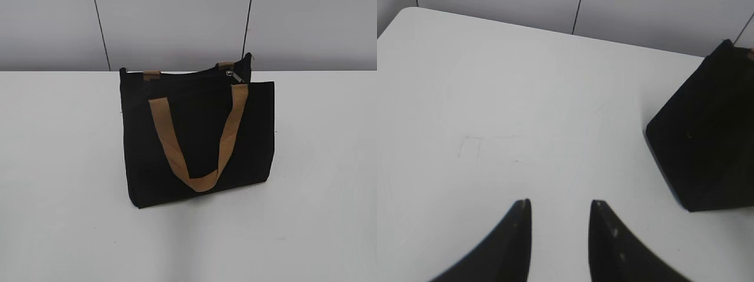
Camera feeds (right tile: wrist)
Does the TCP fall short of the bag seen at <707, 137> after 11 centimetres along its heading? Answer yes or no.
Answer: Yes
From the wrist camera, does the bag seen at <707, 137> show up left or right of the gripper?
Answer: Right
